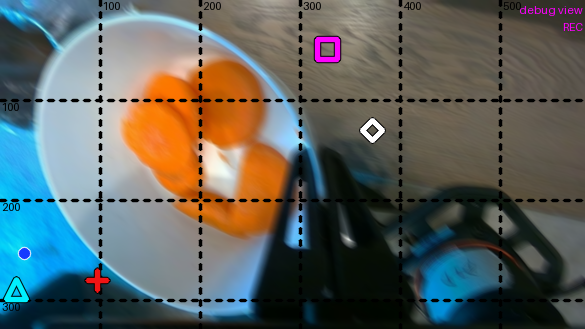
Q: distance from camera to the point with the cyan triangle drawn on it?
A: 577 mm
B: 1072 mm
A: B: 1072 mm
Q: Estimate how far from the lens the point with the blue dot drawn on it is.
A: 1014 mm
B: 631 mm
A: A: 1014 mm
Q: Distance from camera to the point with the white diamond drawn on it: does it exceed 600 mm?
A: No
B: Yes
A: B: Yes
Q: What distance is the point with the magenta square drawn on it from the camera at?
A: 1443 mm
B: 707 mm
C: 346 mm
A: B: 707 mm
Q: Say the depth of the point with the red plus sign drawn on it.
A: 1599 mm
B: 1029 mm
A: B: 1029 mm
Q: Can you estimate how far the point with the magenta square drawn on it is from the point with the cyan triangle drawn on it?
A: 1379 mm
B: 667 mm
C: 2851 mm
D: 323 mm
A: A: 1379 mm
